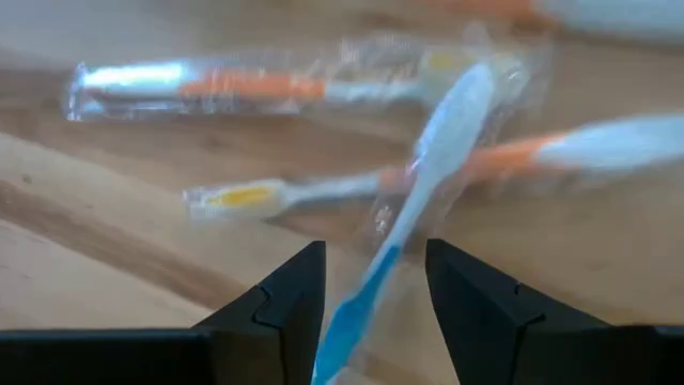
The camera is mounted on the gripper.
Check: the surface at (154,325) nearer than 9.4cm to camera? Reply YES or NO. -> NO
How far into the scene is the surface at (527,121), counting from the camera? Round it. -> 11cm
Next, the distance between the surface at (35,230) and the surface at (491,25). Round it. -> 23cm
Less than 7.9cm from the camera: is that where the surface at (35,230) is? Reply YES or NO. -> NO
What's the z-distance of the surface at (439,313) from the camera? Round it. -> 9cm
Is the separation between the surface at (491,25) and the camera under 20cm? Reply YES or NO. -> YES
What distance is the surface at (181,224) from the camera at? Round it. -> 15cm
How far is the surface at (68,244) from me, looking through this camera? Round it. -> 17cm
